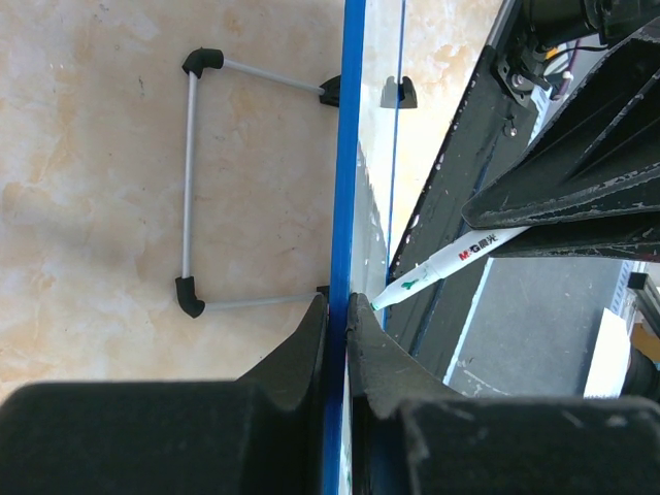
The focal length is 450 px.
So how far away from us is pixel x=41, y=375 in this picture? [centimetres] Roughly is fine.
23 centimetres from the camera.
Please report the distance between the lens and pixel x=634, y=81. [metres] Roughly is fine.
0.14 metres.
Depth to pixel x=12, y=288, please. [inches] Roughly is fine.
It's roughly 9 inches from the lens.
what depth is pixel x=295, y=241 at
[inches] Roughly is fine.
That's 12 inches.
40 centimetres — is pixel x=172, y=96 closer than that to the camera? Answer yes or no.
Yes.
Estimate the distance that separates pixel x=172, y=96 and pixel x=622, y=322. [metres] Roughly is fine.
About 0.74 metres.
